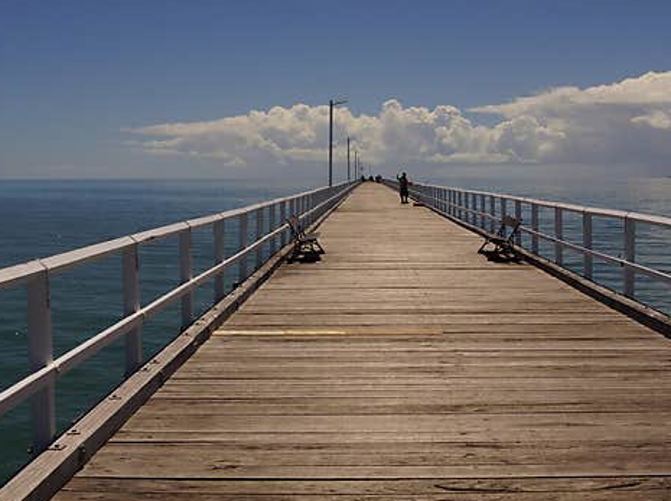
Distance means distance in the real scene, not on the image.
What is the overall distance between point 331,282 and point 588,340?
599cm

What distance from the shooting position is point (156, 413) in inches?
252

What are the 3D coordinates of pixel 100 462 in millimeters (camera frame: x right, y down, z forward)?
(-1374, 1246, 5309)

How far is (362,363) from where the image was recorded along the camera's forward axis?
8.16m

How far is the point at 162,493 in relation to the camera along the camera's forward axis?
4.83m

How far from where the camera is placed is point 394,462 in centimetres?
529

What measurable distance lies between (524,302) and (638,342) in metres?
3.03

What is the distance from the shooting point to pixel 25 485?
4527 mm

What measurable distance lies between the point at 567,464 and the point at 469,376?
94.9 inches

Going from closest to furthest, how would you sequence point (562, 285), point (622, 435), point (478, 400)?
point (622, 435)
point (478, 400)
point (562, 285)

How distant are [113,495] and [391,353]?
4.24m

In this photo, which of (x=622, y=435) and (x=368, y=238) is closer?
(x=622, y=435)

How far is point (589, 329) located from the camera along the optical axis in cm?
964

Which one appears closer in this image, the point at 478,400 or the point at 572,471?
the point at 572,471

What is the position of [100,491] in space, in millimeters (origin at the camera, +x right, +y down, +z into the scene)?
(-1251, 1288, 4833)

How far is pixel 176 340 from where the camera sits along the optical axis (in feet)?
28.6

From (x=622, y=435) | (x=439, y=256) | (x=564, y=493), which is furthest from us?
(x=439, y=256)

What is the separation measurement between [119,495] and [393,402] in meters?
2.51

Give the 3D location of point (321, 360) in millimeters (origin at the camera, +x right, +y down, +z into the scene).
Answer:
(-129, 1025, 8316)

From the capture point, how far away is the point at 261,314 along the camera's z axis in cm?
1105

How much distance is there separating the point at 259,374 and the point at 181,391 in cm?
84

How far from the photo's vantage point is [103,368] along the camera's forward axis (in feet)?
67.4

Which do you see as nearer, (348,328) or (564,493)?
(564,493)
